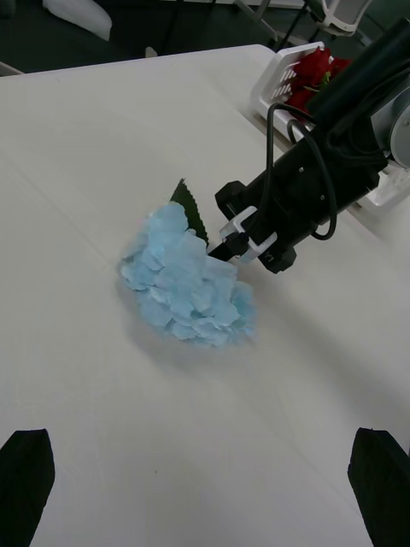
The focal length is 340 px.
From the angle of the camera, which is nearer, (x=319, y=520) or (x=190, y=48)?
(x=319, y=520)

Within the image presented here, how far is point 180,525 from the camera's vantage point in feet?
0.90

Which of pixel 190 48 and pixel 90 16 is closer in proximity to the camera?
pixel 90 16

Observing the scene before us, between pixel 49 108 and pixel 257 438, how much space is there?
19.28 inches

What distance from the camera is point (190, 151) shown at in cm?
54.0

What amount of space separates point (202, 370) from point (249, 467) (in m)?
0.10

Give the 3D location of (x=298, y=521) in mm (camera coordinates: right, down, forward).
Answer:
(91, 237, 316)

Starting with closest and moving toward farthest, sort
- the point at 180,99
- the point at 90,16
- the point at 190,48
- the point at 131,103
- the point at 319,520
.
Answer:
the point at 319,520, the point at 131,103, the point at 180,99, the point at 90,16, the point at 190,48

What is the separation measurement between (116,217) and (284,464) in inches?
13.04

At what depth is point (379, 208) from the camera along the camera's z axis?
64.9cm

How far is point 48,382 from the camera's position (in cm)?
28.7

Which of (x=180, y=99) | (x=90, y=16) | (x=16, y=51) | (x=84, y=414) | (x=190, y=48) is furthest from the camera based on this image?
(x=190, y=48)

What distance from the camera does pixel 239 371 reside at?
1.224 feet

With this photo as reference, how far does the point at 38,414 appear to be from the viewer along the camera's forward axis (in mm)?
272

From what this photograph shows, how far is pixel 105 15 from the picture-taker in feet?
6.28

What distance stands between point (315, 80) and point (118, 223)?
558mm

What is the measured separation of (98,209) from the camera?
403 millimetres

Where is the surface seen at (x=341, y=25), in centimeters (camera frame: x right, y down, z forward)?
(119.0, -214.3, 285.1)

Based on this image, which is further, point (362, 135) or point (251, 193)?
point (251, 193)

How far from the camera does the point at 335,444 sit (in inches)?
14.83

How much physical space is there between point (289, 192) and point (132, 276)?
0.19 m

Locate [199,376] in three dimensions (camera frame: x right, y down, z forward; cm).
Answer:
(-0.4, 10.7, 34.9)
